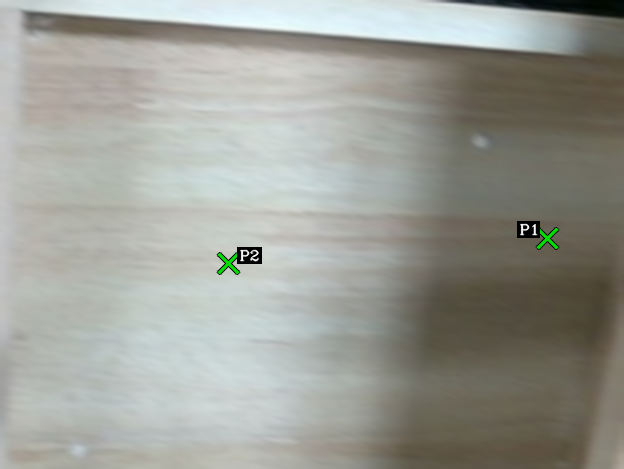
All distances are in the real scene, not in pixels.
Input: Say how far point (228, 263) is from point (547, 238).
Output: 139mm
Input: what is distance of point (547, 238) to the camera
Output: 408mm
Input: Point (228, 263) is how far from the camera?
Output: 366mm
